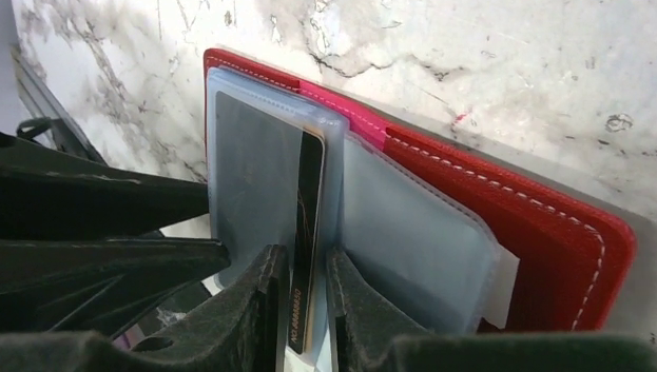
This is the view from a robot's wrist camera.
depth at the spot at (456, 279): 10.7 cm
the spot at (332, 216) z-depth: 13.8 cm
the spot at (448, 16) depth (from camera): 10.3 cm
point-to-point distance the spot at (448, 16)–the card holder near (533, 227): 5.0 cm
the card holder near (533, 227) observed depth: 9.6 cm
measured distance the spot at (332, 216) to the spot at (518, 79): 6.5 cm
